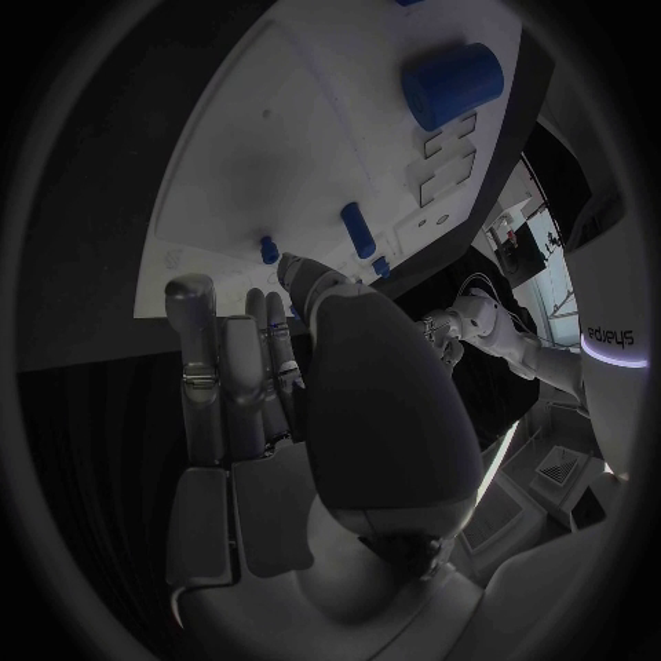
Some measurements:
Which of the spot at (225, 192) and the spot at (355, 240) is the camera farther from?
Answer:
the spot at (355, 240)
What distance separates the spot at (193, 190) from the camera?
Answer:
~7.2 centimetres
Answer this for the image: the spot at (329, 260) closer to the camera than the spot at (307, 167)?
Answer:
nope
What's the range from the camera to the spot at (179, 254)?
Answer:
~11.3 centimetres
